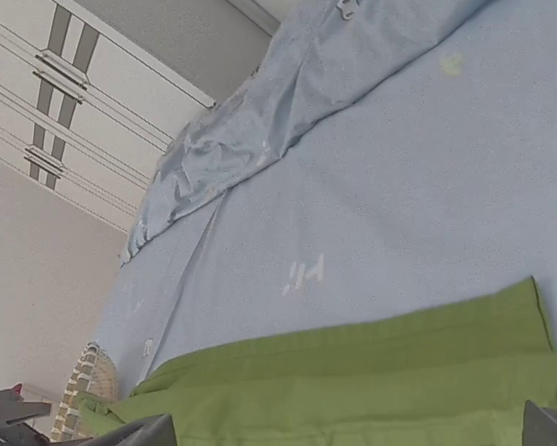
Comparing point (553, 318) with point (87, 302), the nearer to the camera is point (553, 318).
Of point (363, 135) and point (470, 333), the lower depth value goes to point (470, 333).
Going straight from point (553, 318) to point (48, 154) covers 2312 millimeters.
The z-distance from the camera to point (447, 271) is 197 millimeters.
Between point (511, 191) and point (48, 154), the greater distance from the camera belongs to point (48, 154).
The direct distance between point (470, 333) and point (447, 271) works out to 43 millimeters.
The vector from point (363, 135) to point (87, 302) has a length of 3377 millimeters.
